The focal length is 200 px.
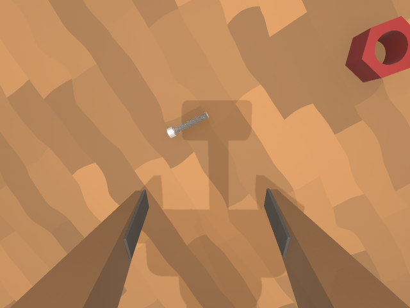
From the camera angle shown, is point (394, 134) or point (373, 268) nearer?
point (394, 134)

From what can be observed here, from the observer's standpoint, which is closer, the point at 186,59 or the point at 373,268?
the point at 186,59

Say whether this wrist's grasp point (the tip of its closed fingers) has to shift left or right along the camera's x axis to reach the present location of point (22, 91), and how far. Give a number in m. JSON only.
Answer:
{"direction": "left", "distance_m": 0.143}

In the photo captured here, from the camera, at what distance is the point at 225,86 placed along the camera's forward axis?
0.506 feet

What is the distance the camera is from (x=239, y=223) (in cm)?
17.4

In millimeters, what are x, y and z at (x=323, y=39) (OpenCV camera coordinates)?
(85, -81, 146)

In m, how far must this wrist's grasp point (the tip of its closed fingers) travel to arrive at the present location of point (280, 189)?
0.071

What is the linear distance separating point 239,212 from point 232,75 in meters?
0.109

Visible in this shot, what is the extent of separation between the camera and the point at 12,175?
17.3 cm

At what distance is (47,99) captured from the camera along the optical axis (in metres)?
0.161

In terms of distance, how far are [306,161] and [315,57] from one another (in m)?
0.076

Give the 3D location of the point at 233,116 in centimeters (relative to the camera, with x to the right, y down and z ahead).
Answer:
(2.2, -2.9, 15.8)

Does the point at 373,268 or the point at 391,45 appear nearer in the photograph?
the point at 391,45

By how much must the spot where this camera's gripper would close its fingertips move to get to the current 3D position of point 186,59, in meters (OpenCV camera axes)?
(-0.014, -0.098, 0.021)

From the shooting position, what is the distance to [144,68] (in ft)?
0.505

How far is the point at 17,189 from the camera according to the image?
0.176m

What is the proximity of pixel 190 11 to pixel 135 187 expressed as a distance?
5.51 inches

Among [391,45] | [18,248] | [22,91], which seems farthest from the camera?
[18,248]

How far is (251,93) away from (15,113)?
0.613 ft

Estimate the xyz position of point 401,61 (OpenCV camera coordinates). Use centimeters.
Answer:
(12.6, -5.9, 13.1)

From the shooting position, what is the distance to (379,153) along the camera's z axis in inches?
6.26

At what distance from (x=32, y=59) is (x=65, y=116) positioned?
0.047 meters

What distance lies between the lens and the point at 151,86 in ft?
0.512

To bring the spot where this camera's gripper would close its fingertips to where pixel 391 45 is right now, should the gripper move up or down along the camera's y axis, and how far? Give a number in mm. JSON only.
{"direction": "up", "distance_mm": 102}

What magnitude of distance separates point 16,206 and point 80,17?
165 millimetres

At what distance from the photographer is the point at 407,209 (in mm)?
166

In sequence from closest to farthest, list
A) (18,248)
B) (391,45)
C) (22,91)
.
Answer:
1. (391,45)
2. (22,91)
3. (18,248)
